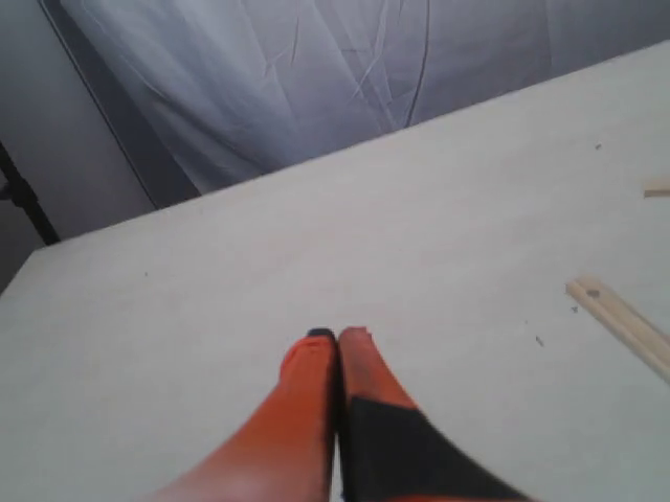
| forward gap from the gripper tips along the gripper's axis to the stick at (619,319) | 19 cm |
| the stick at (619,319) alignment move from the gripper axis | 18 cm to the right and 10 cm down |
